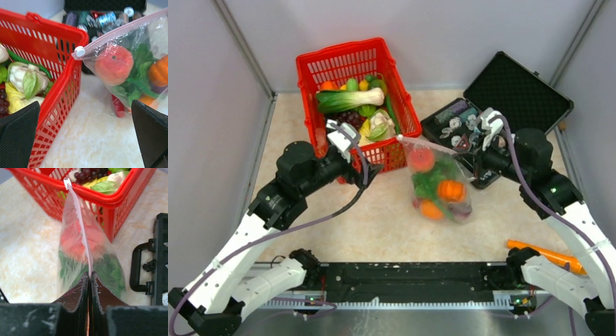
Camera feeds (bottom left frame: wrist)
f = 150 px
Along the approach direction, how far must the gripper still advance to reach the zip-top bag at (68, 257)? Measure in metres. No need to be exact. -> 0.07 metres ahead.
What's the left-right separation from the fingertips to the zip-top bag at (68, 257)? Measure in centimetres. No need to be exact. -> Maybe 4 centimetres left.
